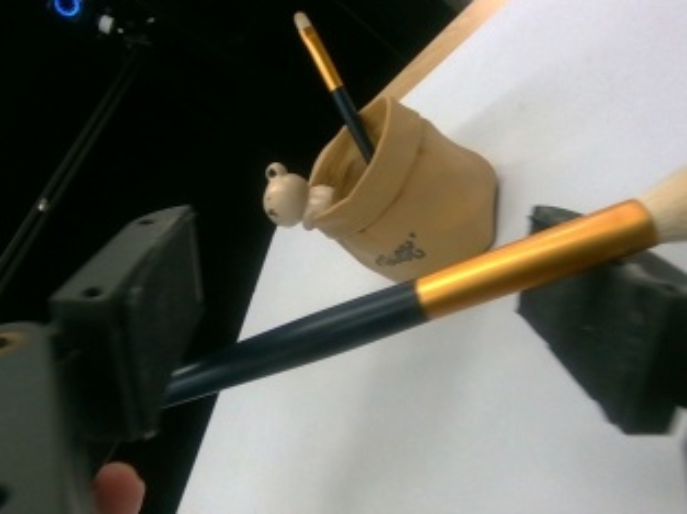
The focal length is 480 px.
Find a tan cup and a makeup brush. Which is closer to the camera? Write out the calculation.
Tan cup: pixel (411, 207), depth ≈ 22.0 cm
Makeup brush: pixel (521, 260), depth ≈ 7.1 cm
Depths: 7.1 < 22.0
Closer: makeup brush
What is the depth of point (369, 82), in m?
1.417
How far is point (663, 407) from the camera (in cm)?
7.0
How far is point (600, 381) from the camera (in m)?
0.077
